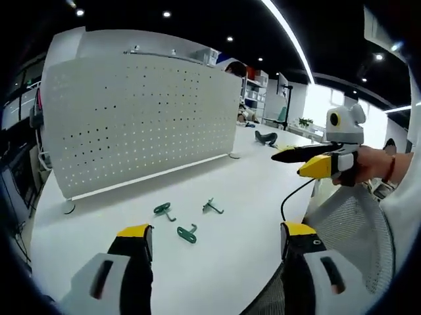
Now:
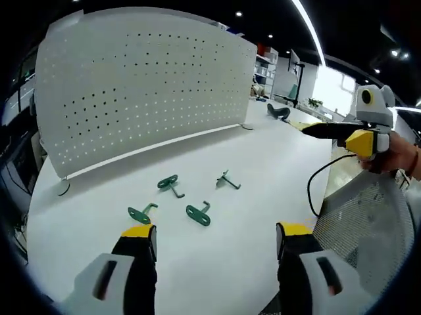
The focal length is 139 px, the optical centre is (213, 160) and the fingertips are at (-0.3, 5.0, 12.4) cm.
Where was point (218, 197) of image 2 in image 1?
[205, 220]
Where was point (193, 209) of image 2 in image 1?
[183, 229]
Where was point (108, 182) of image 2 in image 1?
[111, 206]
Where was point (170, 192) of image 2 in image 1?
[164, 216]
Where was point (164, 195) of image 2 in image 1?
[159, 219]
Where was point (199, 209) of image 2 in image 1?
[188, 230]
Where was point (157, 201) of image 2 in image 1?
[153, 223]
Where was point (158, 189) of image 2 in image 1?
[154, 214]
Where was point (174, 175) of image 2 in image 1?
[167, 203]
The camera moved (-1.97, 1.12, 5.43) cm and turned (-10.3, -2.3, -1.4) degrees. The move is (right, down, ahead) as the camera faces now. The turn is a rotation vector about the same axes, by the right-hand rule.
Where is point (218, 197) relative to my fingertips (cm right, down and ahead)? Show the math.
Same point in image 1: (205, 220)
Lens distortion: small
With the camera's turn undone = (205, 220) rotated by (10.3, 2.3, 1.4) degrees = (210, 192)
Parallax in x = 210 - 218 = -8 px, too small to triangulate
Depth by eye ~ 25.3 cm
Right of the camera = (x - centre x) * depth / focal length = (218 - 213) * 25.3 / 139 = 0.9 cm
Down from the camera = (y - centre y) * depth / focal length = (197 - 160) * 25.3 / 139 = 6.7 cm
Offset = (right, down, depth) - fingertips = (0.9, 6.7, 25.3) - (-0.3, 5.0, 12.4) = (1.2, 1.7, 12.9) cm
Between the fingers? no
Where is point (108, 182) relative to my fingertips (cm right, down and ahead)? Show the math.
Same point in image 1: (111, 206)
Lens distortion: too large to triangulate
Depth by eye ~ 23.7 cm
Right of the camera ~ -22.8 cm
Down from the camera ~ 4.6 cm
Offset = (right, down, depth) - fingertips = (-22.8, 4.6, 23.7) - (-0.3, 5.0, 12.4) = (-22.5, -0.4, 11.3) cm
Between the fingers? no
